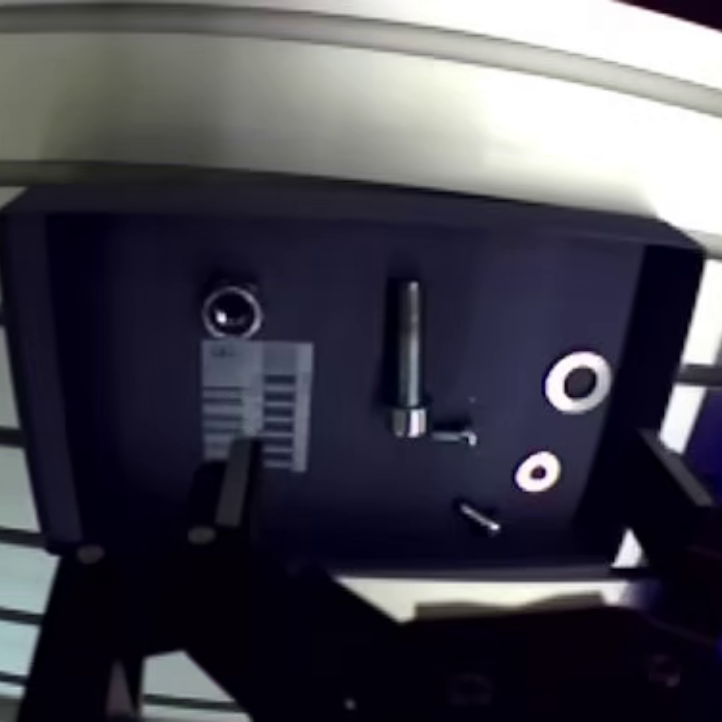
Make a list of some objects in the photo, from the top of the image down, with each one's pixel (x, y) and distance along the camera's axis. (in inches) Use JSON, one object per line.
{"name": "silver metal washer", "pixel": [553, 385], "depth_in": 9.5}
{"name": "silver metal bolt", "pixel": [409, 413], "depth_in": 9.2}
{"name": "silver metal washer", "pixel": [540, 471], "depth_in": 10.3}

